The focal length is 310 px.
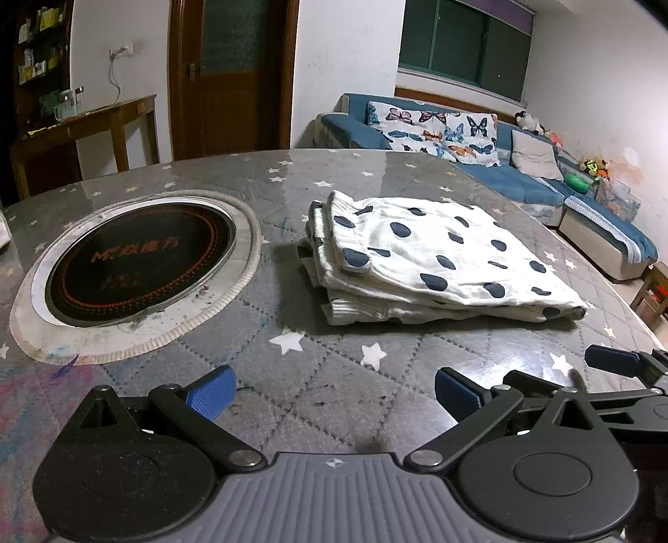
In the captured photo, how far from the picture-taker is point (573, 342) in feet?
0.753

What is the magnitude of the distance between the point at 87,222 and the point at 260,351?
0.369 metres

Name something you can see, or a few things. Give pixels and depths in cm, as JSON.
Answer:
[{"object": "grey star-patterned table", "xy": [317, 376], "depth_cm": 19.3}, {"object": "round black induction cooktop", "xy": [138, 263], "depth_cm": 27.4}]

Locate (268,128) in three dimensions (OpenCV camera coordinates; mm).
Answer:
(-522, -1301, 2142)

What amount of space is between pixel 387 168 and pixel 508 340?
42.6 cm

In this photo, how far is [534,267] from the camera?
28.3cm

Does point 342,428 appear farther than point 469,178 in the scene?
No

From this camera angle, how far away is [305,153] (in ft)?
1.921

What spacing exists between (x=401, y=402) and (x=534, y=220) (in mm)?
446

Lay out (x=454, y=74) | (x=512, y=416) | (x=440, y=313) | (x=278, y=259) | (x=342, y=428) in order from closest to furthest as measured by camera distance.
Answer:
(x=512, y=416) → (x=342, y=428) → (x=440, y=313) → (x=278, y=259) → (x=454, y=74)

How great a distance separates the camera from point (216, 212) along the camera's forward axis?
0.364 metres

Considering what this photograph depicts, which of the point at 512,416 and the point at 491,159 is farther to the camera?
the point at 491,159

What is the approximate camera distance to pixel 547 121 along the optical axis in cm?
247.2

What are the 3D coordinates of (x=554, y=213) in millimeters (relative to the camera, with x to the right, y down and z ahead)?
(1753, -652, 1976)

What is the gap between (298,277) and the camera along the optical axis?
0.270 metres

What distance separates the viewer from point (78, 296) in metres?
0.227

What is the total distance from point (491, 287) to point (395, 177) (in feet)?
1.105

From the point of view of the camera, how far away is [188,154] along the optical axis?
201.4 cm
